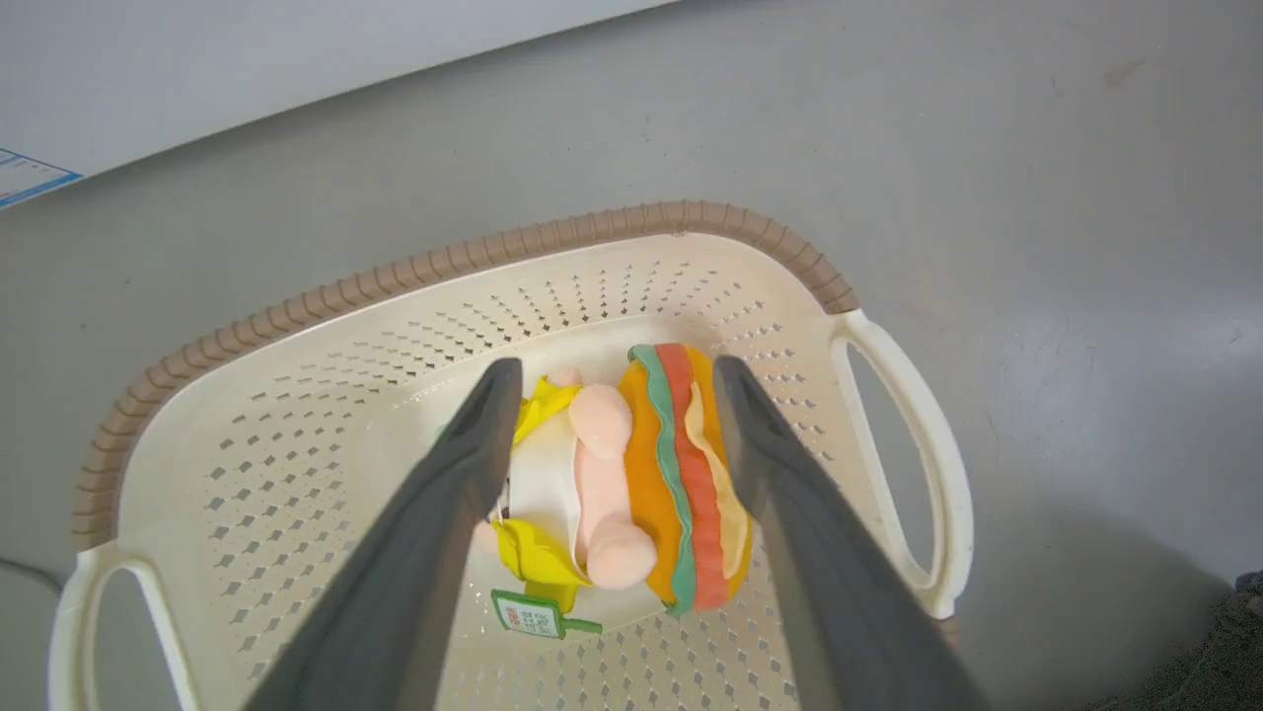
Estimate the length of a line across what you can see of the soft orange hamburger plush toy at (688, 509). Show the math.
Real size ≈ 13.5 cm
Edges: (652, 345), (711, 607)
Apparent size = √((711 − 652)² + (607 − 345)²) = 269 px
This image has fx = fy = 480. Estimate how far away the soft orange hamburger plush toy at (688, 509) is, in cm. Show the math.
Depth = focal length × real size ÷ apparent size = 480 × 13.5 ÷ 269 = 24.1 cm
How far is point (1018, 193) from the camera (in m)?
0.347
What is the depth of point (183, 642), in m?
0.187
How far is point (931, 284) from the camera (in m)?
0.340
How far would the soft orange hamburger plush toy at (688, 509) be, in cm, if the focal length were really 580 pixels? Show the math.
Depth = focal length × real size ÷ apparent size = 580 × 13.5 ÷ 269 = 29.1 cm
